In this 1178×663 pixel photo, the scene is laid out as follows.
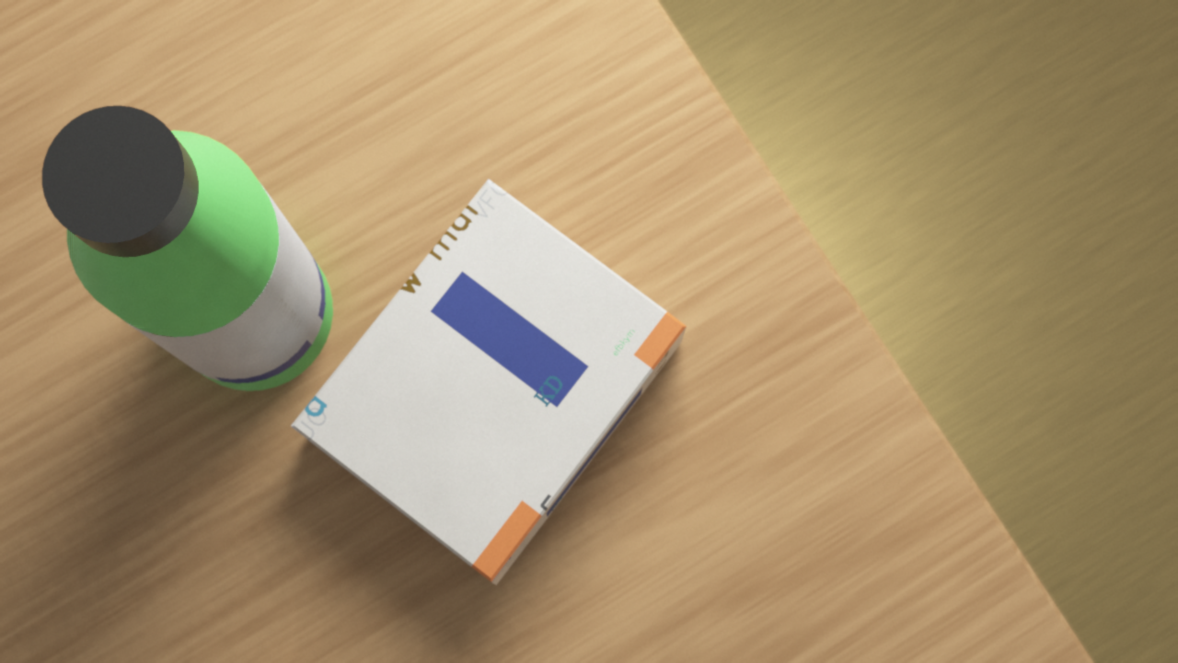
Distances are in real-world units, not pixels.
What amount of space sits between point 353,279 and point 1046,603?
0.225m

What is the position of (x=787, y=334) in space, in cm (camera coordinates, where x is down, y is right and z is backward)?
(0.1, 5.9, -48.5)

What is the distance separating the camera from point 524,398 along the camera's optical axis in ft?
1.489

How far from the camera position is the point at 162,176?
13.42 inches

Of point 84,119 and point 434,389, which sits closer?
point 84,119

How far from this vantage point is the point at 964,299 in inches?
50.89

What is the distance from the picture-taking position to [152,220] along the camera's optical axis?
33.9 centimetres

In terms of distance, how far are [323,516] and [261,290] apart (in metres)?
0.101

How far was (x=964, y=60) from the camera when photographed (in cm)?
133.0

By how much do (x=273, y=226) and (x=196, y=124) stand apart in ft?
0.388

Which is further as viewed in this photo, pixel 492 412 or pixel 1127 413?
pixel 1127 413

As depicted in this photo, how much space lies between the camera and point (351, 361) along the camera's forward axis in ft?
1.495

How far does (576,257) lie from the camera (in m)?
0.461

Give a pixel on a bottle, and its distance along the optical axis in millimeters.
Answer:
[187, 248], 360 millimeters

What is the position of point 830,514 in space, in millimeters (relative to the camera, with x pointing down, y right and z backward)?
(54, 71, -475)

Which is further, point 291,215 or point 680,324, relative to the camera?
point 291,215

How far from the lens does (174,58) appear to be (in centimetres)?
50.1
